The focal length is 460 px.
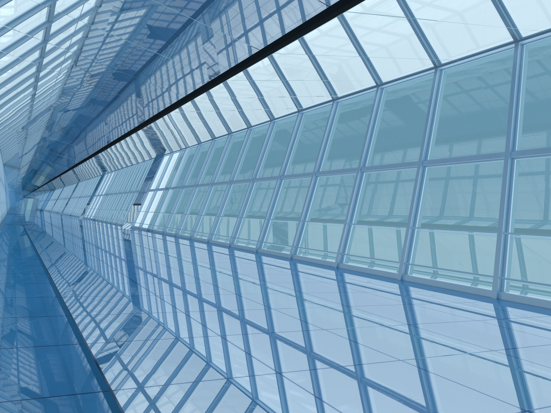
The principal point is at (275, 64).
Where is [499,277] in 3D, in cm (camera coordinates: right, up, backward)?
(339, -323, -691)

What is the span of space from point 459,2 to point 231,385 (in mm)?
5229

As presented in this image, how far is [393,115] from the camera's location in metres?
51.7

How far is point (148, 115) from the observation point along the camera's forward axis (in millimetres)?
13317

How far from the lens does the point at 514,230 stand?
52.9 meters

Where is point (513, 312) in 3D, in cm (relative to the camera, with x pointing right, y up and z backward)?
(297, -309, -568)

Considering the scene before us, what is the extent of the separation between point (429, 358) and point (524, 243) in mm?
59469

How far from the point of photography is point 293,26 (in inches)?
259

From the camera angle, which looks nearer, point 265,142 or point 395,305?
point 395,305

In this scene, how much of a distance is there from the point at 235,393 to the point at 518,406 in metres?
1.57

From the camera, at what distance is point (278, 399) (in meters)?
2.42

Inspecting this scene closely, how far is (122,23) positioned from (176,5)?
157cm

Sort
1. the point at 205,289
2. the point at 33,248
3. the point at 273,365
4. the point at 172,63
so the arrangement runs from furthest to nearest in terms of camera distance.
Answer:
the point at 33,248 > the point at 172,63 > the point at 205,289 > the point at 273,365

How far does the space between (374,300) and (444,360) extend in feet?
8.72

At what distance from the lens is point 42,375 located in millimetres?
2546

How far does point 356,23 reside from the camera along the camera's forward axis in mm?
6547

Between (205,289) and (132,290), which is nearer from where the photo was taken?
(132,290)

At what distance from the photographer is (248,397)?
7.94 feet

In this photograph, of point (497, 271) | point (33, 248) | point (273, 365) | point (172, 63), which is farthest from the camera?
point (33, 248)

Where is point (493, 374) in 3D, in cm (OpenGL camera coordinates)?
(147, -210, -308)

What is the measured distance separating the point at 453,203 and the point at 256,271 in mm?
49321

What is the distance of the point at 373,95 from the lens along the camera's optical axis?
5148cm
